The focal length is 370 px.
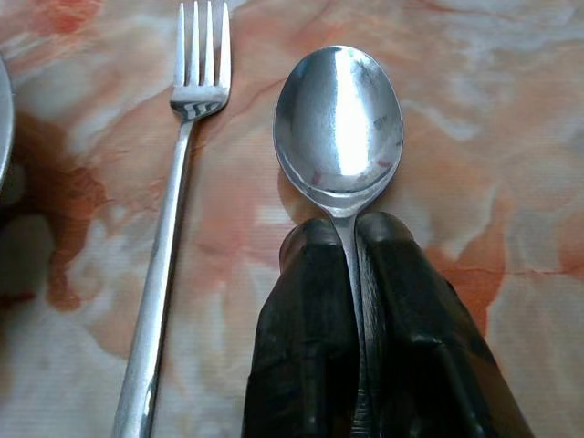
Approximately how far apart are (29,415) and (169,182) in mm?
76

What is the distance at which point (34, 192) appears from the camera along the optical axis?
0.432 ft

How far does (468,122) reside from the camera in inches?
5.44

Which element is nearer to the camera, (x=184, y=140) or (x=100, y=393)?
(x=100, y=393)

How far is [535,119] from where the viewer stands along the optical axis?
138 millimetres

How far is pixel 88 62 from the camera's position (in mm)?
159

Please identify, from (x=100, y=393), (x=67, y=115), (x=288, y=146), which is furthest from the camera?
(x=67, y=115)

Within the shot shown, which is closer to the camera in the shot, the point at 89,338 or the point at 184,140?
the point at 89,338

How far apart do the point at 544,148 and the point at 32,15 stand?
0.237 meters

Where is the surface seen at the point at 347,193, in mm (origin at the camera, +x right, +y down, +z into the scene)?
(18, -7, 118)

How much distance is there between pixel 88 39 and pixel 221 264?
13.1 centimetres

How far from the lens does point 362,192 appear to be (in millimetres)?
118

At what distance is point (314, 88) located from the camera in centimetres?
12.2

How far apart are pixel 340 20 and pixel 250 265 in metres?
0.122

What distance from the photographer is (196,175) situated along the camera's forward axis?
0.130 m

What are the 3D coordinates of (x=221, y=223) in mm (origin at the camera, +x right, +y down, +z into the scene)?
(-23, 3, 120)

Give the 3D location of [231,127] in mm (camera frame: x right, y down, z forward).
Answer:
(-23, -33, 138)

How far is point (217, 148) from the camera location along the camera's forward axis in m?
0.134

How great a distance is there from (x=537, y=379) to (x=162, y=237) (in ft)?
0.379

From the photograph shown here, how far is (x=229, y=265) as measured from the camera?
0.113 metres

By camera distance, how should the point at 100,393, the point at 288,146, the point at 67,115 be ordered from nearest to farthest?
the point at 100,393, the point at 288,146, the point at 67,115

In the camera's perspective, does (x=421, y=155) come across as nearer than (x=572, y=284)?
No

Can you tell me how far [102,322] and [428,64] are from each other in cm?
15.4
